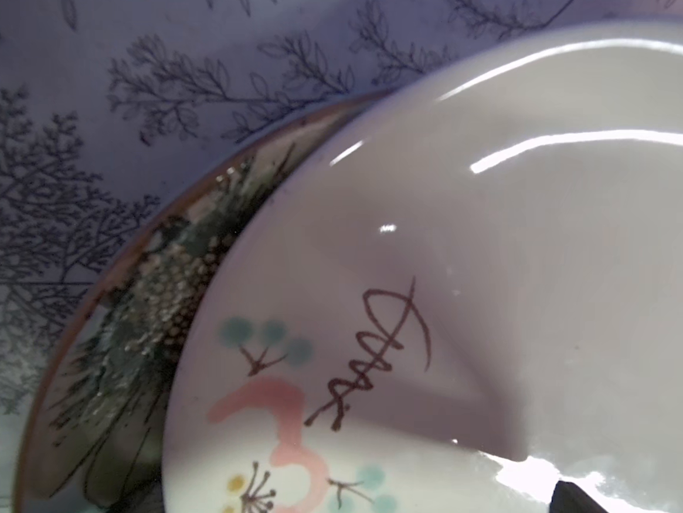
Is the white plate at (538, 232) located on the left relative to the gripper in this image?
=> No.
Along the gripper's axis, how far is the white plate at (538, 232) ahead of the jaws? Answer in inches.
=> Roughly 1.0 in ahead of the tips.
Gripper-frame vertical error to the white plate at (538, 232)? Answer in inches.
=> Shift 2.2 in up.
